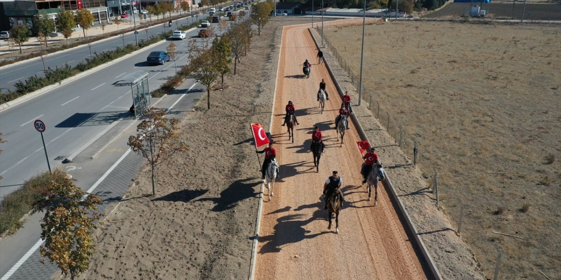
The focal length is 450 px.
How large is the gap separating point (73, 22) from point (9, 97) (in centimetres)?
4164

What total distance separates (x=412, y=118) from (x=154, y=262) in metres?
21.6

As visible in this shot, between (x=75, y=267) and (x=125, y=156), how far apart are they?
12047mm

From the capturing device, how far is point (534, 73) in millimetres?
43469

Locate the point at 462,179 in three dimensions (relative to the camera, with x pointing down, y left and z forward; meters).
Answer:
(1.88, -8.63, 21.23)

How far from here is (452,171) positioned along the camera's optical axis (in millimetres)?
22109

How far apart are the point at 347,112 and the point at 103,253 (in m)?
13.4

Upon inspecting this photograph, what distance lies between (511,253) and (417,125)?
14316mm

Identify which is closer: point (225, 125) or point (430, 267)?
point (430, 267)

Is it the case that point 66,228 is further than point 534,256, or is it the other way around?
point 534,256

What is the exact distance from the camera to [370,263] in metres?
13.4

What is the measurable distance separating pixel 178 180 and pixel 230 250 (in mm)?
6128

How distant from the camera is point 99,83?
127 ft

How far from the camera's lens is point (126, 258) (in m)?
13.6

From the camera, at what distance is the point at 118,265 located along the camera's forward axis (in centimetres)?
1323

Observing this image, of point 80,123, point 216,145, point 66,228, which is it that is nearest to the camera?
point 66,228

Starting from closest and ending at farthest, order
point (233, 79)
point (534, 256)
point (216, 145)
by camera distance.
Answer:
point (534, 256), point (216, 145), point (233, 79)

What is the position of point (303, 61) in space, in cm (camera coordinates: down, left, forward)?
(-835, -241, 4769)

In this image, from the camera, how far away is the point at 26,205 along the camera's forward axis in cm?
1695

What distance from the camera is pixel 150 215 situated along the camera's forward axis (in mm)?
16125

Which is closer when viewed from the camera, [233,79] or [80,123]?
[80,123]

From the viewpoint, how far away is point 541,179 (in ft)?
69.5

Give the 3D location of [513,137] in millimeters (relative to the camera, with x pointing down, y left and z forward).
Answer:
(-144, -13934, 26781)
